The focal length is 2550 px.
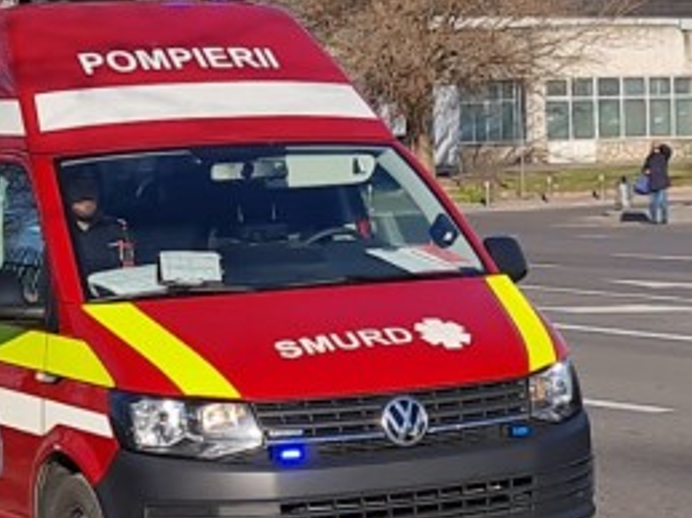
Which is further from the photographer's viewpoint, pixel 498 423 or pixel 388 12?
pixel 388 12

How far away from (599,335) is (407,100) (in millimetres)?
40145

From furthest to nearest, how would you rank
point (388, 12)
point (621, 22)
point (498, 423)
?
point (621, 22) > point (388, 12) > point (498, 423)

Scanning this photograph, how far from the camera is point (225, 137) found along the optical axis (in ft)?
33.7

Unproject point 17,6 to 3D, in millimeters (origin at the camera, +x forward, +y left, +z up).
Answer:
(11006, 1371, 1057)

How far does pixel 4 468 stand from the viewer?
33.0ft

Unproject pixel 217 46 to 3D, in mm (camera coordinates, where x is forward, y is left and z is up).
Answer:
(10702, 523, 874)

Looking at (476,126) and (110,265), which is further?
(476,126)

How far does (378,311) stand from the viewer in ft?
31.1

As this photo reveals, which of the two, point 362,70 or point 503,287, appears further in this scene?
point 362,70

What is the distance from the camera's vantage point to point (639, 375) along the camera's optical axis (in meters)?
19.0

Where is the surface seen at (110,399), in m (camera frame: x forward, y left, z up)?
(9.16, 0.83, -0.50)

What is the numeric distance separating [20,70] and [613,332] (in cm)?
1291

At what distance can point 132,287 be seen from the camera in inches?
382

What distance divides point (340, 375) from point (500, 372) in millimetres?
634

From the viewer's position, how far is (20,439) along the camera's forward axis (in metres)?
9.86

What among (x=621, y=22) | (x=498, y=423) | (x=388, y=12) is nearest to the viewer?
(x=498, y=423)

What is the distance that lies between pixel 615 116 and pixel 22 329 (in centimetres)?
7056

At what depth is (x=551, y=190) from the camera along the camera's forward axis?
67.1 metres

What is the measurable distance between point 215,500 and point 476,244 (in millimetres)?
1984

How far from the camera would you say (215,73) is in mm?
10555

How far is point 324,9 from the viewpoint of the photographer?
62395mm

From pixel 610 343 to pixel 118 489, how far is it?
12990mm
